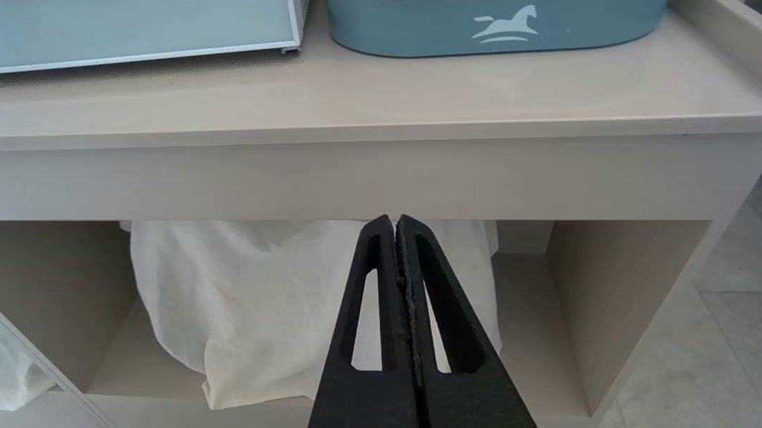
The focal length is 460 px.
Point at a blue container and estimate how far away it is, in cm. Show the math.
Location: (381, 27)
Opposite edges: (332, 28), (654, 28)
Size in pixels = 654 − 332 = 322 px
Physical size ≈ 30.0 cm
Distance from the camera = focal length × physical size / size in pixels = 460 × 30.0 / 322 = 42.9 cm
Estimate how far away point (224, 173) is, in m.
0.40
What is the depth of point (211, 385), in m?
0.73
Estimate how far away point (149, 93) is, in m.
0.42
